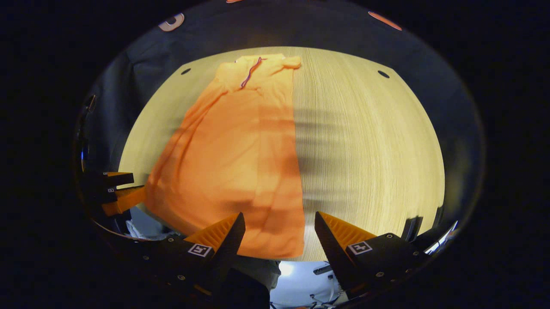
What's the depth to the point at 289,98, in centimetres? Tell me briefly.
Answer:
Along the camera's viewing axis, the point at 289,98 is 26.4 cm out.
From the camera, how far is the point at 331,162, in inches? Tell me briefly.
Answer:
The distance from the camera to the point at 331,162 is 8.4 in.
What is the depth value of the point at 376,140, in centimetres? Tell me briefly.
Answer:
From the lens, the point at 376,140 is about 21.8 cm away.
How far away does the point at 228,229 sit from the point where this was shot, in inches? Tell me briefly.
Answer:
Measured from the camera, the point at 228,229 is 4.2 in away.
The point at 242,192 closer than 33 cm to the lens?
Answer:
yes
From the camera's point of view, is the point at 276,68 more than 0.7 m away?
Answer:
no
